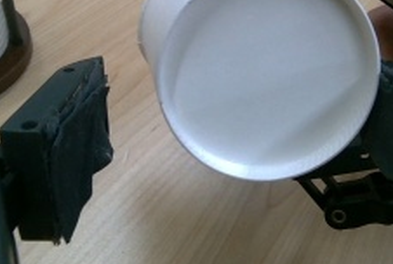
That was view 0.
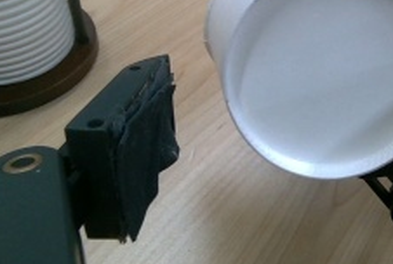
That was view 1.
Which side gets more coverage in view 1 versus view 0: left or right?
Left.
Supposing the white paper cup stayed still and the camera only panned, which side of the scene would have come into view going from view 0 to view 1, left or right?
Left.
